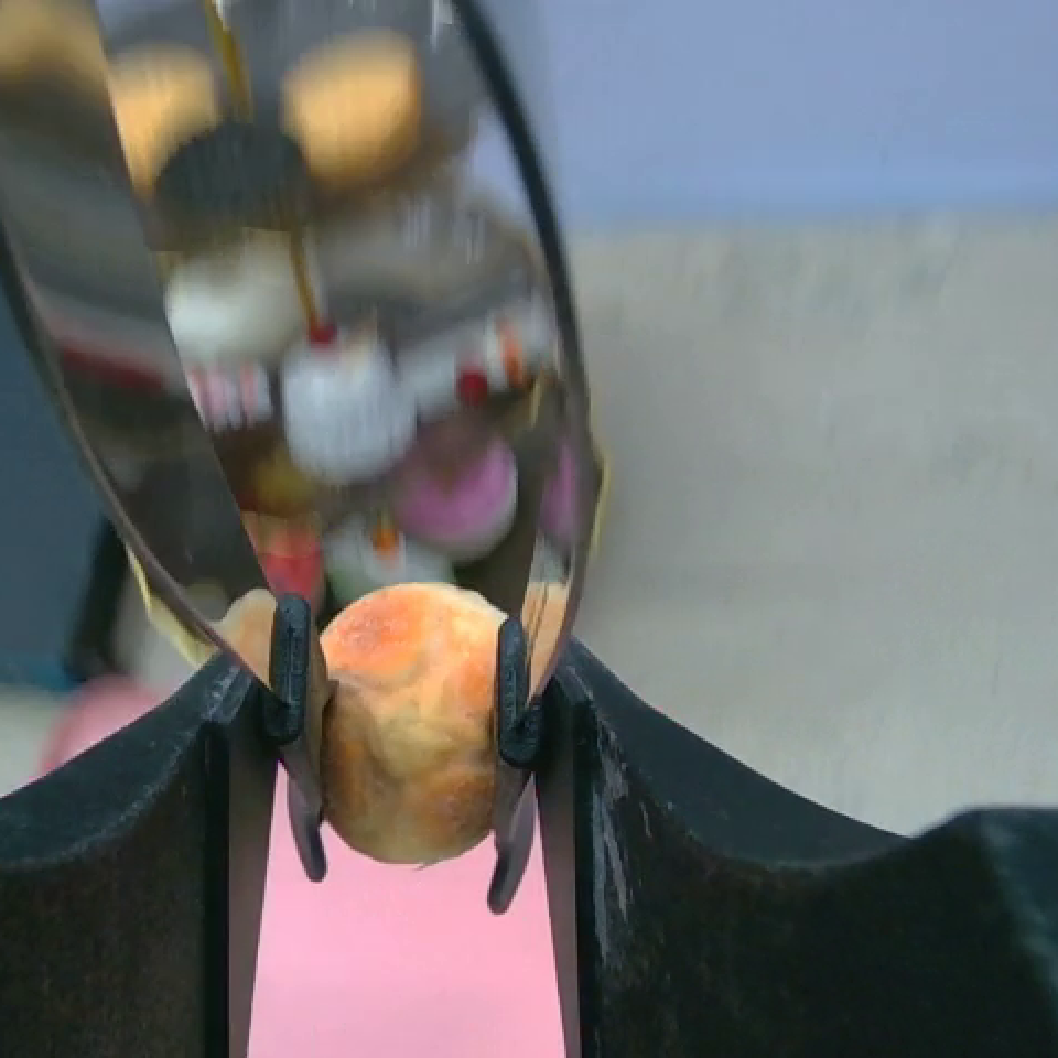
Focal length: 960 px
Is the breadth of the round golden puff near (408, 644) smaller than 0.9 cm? no
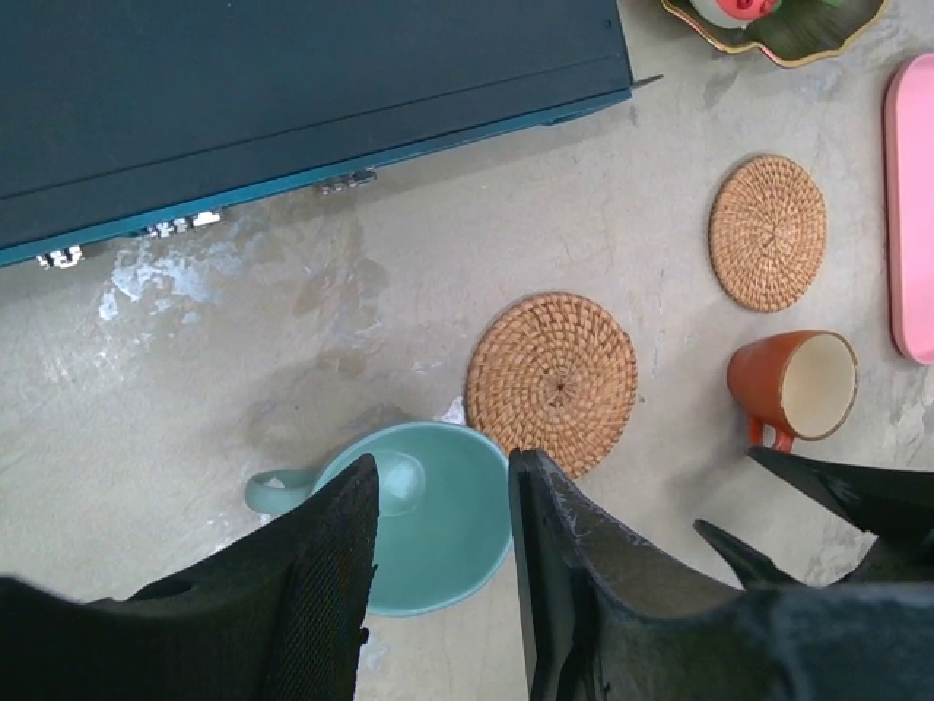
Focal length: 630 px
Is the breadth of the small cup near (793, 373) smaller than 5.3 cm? no
